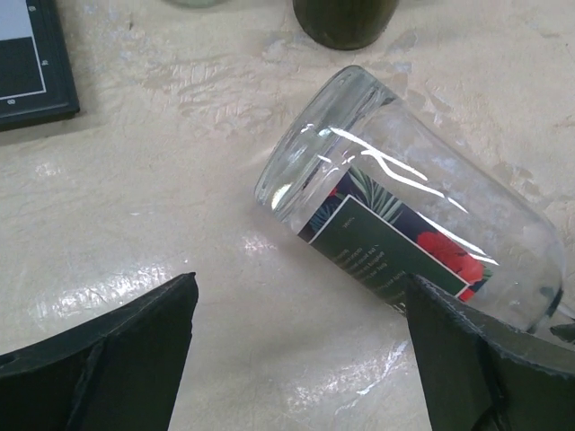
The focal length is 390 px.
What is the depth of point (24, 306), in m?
0.216
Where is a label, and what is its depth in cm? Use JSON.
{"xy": [390, 244], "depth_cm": 19.5}
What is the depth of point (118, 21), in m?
0.256
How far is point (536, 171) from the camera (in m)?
0.292
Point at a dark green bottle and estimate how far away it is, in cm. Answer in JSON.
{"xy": [342, 22], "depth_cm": 25.0}
